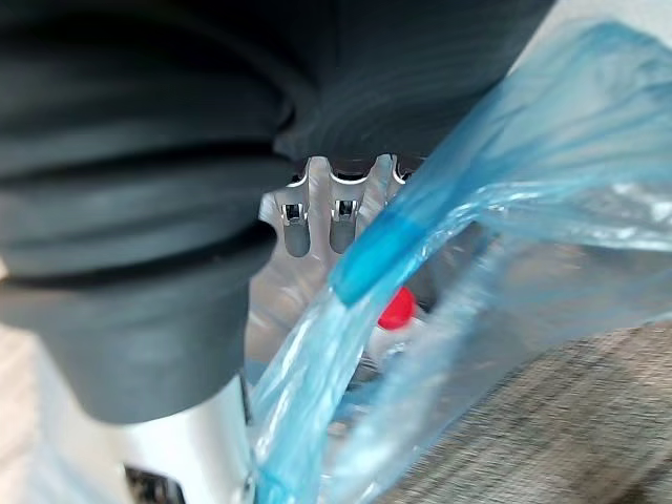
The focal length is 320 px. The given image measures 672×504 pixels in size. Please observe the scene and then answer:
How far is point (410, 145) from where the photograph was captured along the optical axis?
0.300ft

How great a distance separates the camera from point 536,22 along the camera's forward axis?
0.07 meters

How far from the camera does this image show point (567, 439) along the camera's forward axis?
29.0 cm

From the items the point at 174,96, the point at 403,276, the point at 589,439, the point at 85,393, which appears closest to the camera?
the point at 174,96

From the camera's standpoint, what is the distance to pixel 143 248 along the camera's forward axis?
0.06 meters

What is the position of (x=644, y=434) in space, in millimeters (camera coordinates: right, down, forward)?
(279, 148, 271)

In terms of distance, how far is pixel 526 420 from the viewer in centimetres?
30.6

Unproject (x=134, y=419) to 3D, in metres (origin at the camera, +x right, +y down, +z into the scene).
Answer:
(-0.039, 0.032, 0.065)

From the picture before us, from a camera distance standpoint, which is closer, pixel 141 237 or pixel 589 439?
pixel 141 237

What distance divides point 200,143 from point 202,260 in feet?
0.07

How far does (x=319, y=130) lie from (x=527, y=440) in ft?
1.18

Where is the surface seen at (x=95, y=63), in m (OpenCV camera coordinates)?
(-0.029, -0.025, 0.039)

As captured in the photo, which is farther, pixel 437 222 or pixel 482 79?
pixel 437 222

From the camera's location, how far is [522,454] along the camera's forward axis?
11.67 inches

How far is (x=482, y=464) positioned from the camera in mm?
302

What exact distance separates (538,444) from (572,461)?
2.8 cm

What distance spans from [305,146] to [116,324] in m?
0.05

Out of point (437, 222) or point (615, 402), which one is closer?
point (437, 222)

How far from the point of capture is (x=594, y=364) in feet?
1.00

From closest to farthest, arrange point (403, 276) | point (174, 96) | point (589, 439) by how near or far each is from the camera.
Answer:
point (174, 96)
point (403, 276)
point (589, 439)

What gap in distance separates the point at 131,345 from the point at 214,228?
28mm

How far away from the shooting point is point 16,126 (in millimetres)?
45

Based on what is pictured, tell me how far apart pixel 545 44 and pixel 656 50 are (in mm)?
66
